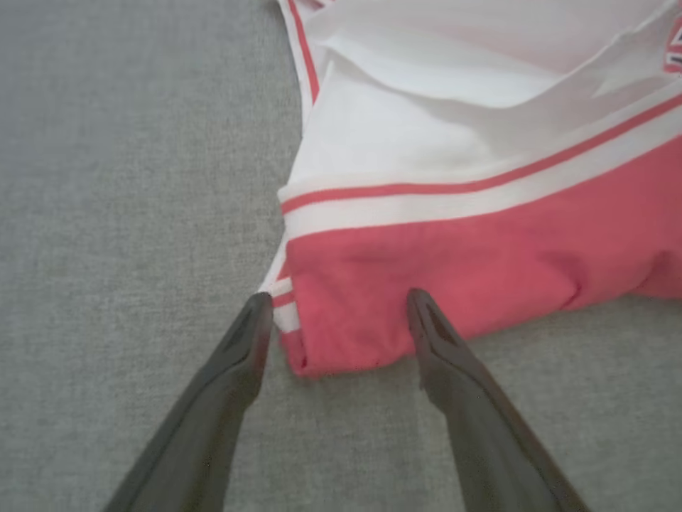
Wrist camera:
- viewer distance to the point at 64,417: 98 mm
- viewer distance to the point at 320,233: 104 mm
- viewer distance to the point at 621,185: 117 mm
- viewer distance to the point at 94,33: 159 mm
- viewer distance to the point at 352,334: 101 mm
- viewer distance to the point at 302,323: 100 mm
